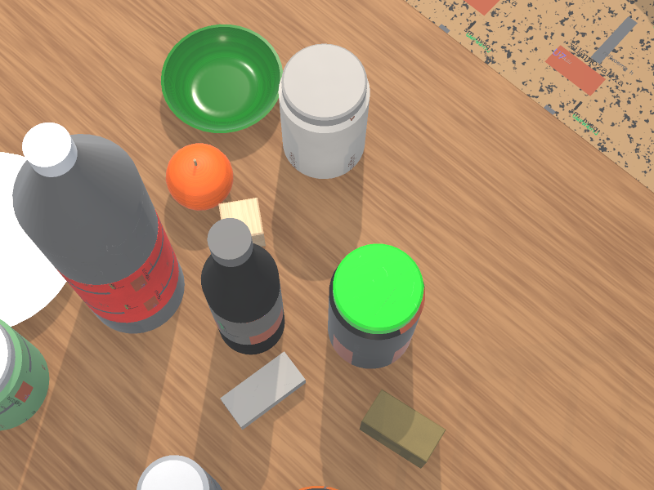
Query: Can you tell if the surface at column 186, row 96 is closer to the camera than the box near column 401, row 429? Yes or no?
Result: no
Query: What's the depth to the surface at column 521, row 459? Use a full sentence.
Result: The surface at column 521, row 459 is at a depth of 85.0 cm.
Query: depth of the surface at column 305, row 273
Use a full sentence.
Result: From the lens, the surface at column 305, row 273 is about 90.2 cm away.
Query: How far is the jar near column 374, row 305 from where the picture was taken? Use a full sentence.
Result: The camera is separated from the jar near column 374, row 305 by 75.1 cm.
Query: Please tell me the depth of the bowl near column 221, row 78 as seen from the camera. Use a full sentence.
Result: The distance between the camera and the bowl near column 221, row 78 comes out to 96.1 cm.
